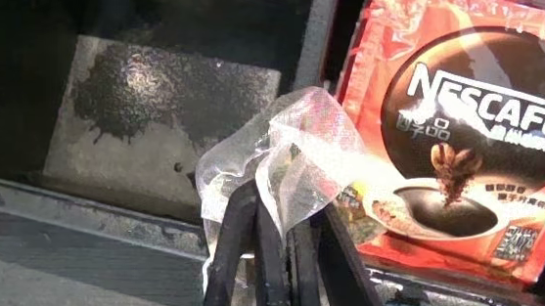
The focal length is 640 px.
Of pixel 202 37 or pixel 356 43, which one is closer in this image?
pixel 356 43

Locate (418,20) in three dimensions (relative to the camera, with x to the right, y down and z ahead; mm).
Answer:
(32, -29, 148)

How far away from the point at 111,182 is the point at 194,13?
2.26 inches

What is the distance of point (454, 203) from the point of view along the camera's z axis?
6.47 inches

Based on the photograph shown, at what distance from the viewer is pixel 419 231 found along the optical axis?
171mm

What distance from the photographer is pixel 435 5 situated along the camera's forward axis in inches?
5.73

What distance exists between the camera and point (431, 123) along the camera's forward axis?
6.17 inches

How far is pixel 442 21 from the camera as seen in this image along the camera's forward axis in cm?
14.7

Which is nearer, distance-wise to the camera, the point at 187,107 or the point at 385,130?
the point at 385,130

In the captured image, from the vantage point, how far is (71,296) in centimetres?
19.9

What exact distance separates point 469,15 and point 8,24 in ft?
0.350

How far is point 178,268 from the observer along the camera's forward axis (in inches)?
7.88

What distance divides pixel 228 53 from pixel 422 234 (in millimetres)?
79

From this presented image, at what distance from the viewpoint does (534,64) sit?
5.73 inches

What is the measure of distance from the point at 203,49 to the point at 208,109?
18 millimetres

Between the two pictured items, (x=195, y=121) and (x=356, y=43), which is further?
(x=195, y=121)

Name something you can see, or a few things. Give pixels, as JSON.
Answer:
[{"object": "tea bag", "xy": [283, 156]}]

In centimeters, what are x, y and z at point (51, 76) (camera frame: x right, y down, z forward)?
(-6.4, -2.2, 18.5)
